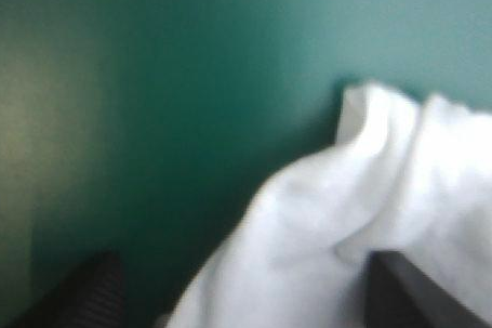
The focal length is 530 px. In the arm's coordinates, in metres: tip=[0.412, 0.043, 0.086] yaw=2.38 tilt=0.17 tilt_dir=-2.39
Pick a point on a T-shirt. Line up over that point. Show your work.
T-shirt: at (465, 186)
Where the gripper would land: (252, 290)
Gap right in the image ≈ 0.047 m
Gap up in the image ≈ 0.023 m
Image right, in the arm's axes = (cos(yaw), sin(yaw)) = (cos(2.38), sin(2.38)) = (-0.724, 0.690)
Image up, in the arm's axes = (-sin(yaw), cos(yaw)) = (-0.690, -0.724)
Move = gap right * image right + gap up * image up = 0.047 * (-0.724, 0.690) + 0.023 * (-0.690, -0.724) = (-0.050, 0.016) m
New position = tip + move = (0.412, 0.043) + (-0.050, 0.016) = (0.362, 0.059) m
Length of the move = sqrt((-0.050)^2 + 0.016^2) = 0.052 m
Lined up already (within 0.02 m)? 0.052 >= 0.02, so no
